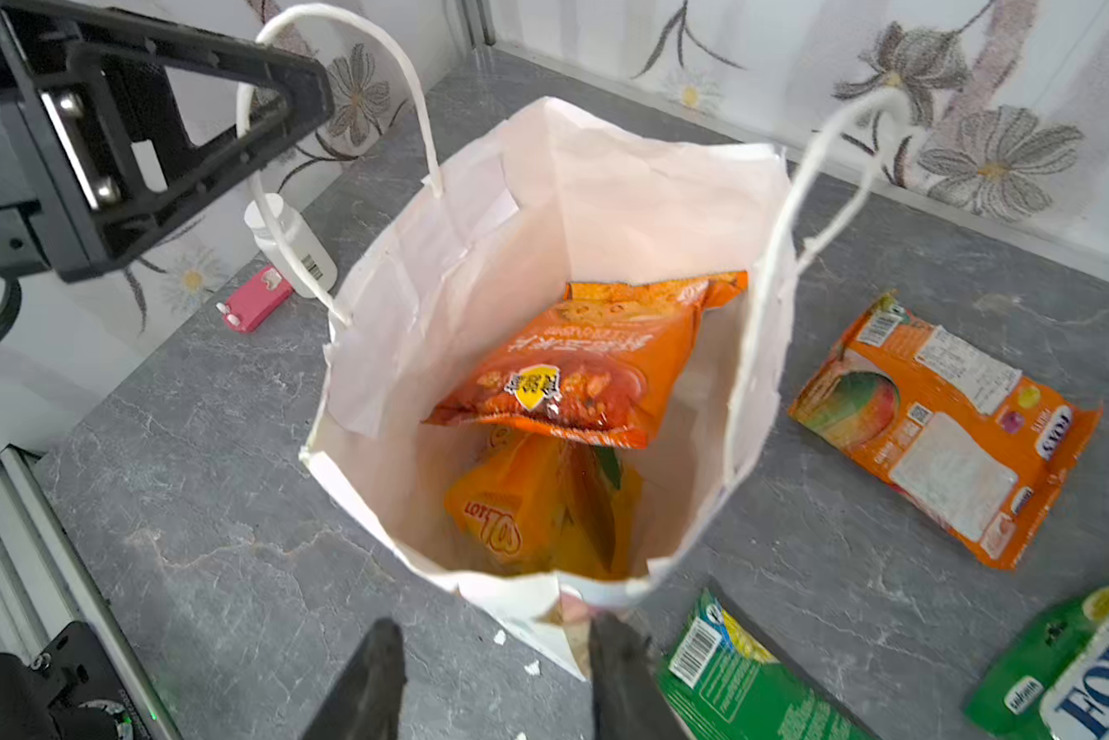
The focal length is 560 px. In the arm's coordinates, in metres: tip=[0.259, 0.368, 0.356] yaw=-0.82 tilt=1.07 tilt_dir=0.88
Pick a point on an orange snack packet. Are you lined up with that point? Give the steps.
Orange snack packet: at (582, 377)
Where the gripper would land if lowered straight down: (599, 711)
Offset right in the picture: about 0.018 m, ignoring height (the point only appears left of the landing spot because of the viewpoint)
Offset up in the picture: about 0.119 m
Picture right, in the arm's axes = (cos(yaw), sin(yaw)) = (cos(-0.82), sin(-0.82)) = (0.682, -0.731)
Picture up, in the arm's axes = (-sin(yaw), cos(yaw)) = (0.731, 0.682)
Move = offset right * picture right + offset up * picture up = 0.018 * (0.682, -0.731) + 0.119 * (0.731, 0.682) = (0.099, 0.068) m
Target = tip + move = (0.259, 0.368) + (0.099, 0.068) = (0.358, 0.436) m
Distance to move = sqrt(0.099^2 + 0.068^2) = 0.120 m
Lined up (within 0.02 m)? 0.120 >= 0.02, so no
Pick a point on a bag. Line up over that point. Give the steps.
Bag: at (561, 198)
Where the gripper would land if lowered straight down: (599, 711)
Offset right in the picture: about 0.017 m, ignoring height (the point only appears left of the landing spot because of the viewpoint)
Offset up in the picture: about 0.228 m
Picture right, in the arm's axes = (cos(yaw), sin(yaw)) = (cos(-0.82), sin(-0.82)) = (0.682, -0.731)
Picture up, in the arm's axes = (-sin(yaw), cos(yaw)) = (0.731, 0.682)
Move = offset right * picture right + offset up * picture up = 0.017 * (0.682, -0.731) + 0.228 * (0.731, 0.682) = (0.178, 0.143) m
Target = tip + move = (0.259, 0.368) + (0.178, 0.143) = (0.437, 0.511) m
Distance to move = sqrt(0.178^2 + 0.143^2) = 0.228 m
Lined up before the move (within 0.02 m)? 0.228 >= 0.02, so no
